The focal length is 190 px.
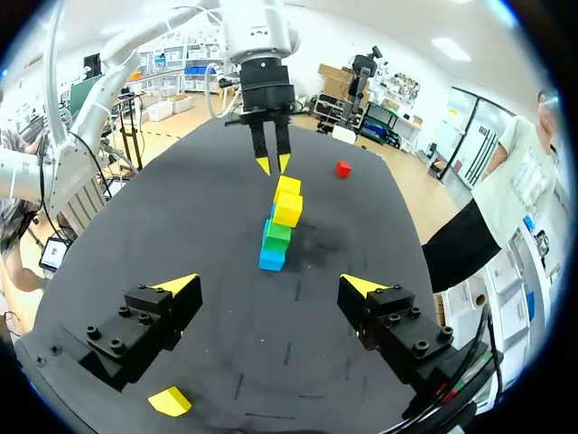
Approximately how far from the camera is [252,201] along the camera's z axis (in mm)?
352

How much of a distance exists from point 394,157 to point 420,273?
10.326 ft

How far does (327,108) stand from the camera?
115.36 inches

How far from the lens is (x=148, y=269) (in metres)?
0.21

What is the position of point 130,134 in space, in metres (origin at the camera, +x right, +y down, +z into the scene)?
(-1.277, -0.668, 1.208)

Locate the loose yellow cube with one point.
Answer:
[170, 400]

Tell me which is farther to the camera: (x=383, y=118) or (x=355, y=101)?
(x=383, y=118)

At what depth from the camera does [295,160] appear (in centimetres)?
49.2

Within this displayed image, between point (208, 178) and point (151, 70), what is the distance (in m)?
4.10

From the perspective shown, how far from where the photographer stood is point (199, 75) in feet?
10.42

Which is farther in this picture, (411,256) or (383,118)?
(383,118)

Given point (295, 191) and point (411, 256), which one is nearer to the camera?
point (295, 191)

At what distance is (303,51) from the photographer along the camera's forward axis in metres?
2.60

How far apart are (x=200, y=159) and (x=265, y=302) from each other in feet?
1.15

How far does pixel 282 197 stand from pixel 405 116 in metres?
4.27

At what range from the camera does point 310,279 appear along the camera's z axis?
259 millimetres

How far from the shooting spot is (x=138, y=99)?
1.83 m

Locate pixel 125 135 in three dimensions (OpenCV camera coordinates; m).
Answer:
(-1.345, -0.670, 1.199)
